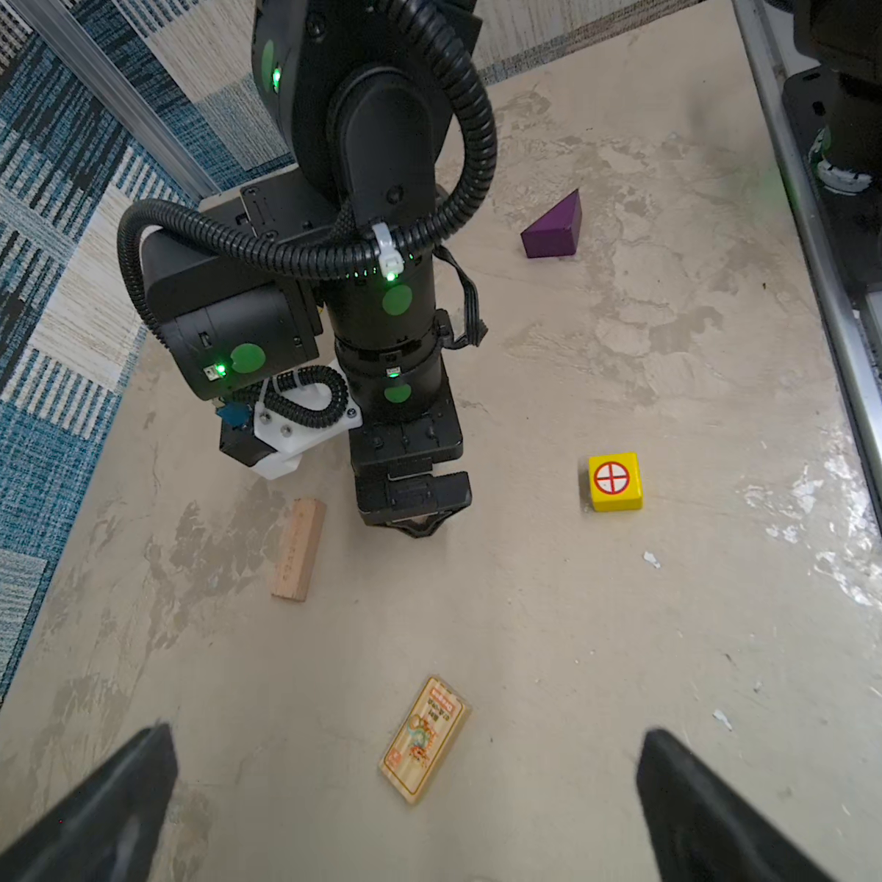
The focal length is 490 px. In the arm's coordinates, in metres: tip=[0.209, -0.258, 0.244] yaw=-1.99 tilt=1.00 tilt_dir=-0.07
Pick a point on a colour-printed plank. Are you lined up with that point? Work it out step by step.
Colour-printed plank: at (424, 738)
Where the gripper would land if lowered vertically: (592, 686)
Gap right in the picture ≈ -0.099 m
Gap up in the picture ≈ -0.026 m
Picture right, in the arm's axes = (cos(yaw), sin(yaw)) = (cos(-1.99), sin(-1.99)) = (-0.407, -0.913)
Picture up, in the arm's axes = (-sin(yaw), cos(yaw)) = (0.913, -0.407)
Move = gap right × picture right + gap up × picture up = -0.099 × (-0.407, -0.913) + (-0.026) × (0.913, -0.407) = (0.017, 0.101) m
New position = tip + move = (0.209, -0.258) + (0.017, 0.101) = (0.226, -0.157) m
Distance to move = √(0.017² + 0.101²) = 0.102 m
Lined up (within 0.02 m)? 0.102 ≥ 0.02, so no
